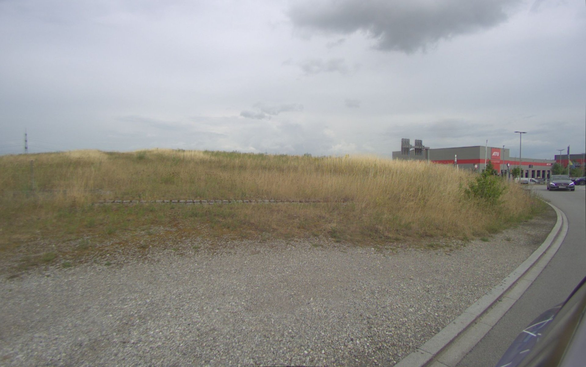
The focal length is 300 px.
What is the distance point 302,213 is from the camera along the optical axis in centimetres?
712

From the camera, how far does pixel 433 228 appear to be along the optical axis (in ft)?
23.8

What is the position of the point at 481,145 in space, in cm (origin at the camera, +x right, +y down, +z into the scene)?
(4628, -803, 7282)

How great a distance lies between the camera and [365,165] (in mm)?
19232

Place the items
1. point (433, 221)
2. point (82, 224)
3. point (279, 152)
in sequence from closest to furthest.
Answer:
point (82, 224) < point (433, 221) < point (279, 152)

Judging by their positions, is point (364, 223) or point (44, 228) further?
point (364, 223)

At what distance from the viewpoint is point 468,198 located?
10.2m

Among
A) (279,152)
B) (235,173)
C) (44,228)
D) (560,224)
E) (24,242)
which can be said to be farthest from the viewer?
(279,152)

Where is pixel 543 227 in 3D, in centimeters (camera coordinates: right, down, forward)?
(765, 136, 912)

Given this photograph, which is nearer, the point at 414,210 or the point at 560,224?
the point at 414,210

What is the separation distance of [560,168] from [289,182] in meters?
79.2

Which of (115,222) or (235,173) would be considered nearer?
(115,222)

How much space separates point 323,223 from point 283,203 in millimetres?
1565

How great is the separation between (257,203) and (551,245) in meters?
6.78

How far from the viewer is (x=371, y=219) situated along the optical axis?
284 inches

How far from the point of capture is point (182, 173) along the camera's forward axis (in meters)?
13.8

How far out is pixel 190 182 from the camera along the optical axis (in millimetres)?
11202

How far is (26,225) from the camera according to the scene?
518 centimetres

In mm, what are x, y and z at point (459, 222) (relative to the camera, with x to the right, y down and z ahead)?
(4728, 1136, 8403)

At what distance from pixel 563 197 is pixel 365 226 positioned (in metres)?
22.8

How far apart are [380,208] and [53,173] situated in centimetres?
1281

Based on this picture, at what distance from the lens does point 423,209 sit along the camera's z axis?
28.1 ft

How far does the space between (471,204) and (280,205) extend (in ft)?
18.2
